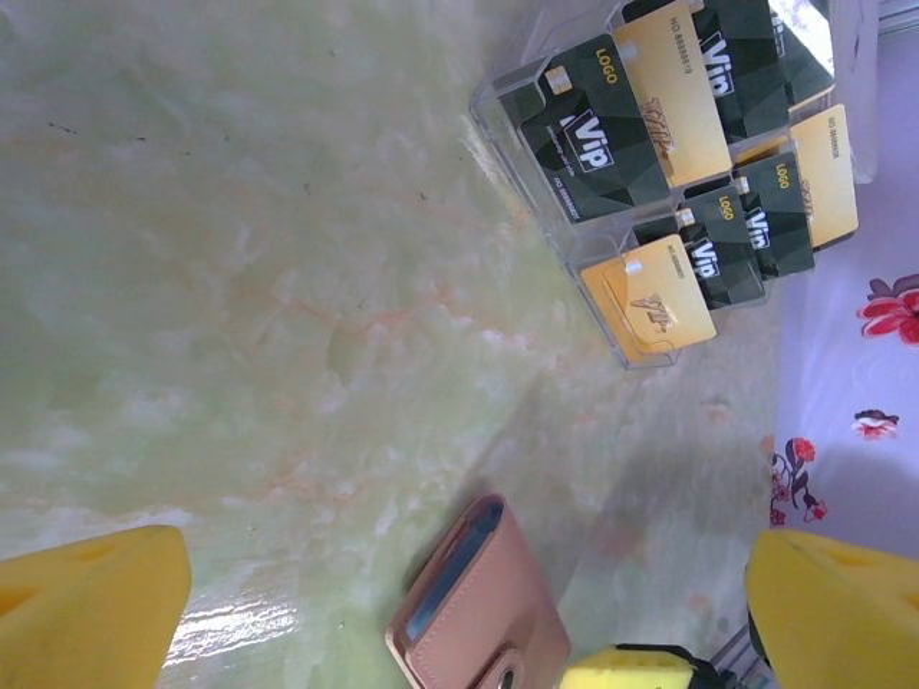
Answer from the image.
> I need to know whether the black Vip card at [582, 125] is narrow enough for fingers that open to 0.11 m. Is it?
yes
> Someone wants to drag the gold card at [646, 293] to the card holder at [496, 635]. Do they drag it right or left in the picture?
left
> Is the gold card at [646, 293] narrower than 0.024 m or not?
no
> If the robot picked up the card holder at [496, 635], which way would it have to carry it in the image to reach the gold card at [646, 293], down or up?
up
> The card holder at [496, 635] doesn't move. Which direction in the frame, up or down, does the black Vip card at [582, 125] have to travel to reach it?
down
